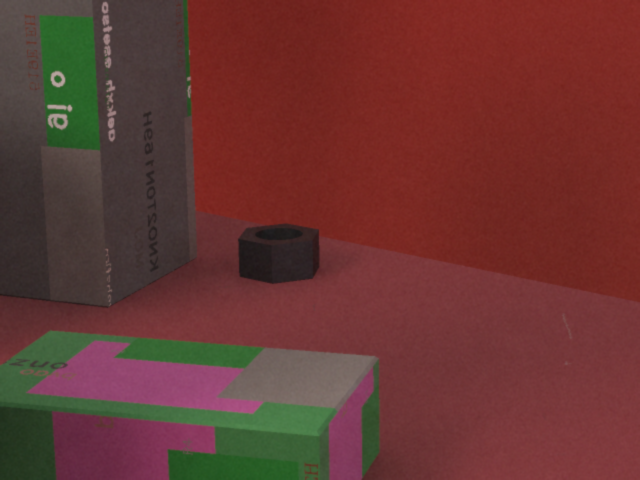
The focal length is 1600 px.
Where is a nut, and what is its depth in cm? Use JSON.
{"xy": [279, 253], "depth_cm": 53.8}
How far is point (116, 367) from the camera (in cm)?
38.4
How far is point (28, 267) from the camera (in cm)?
52.5
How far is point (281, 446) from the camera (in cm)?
34.5
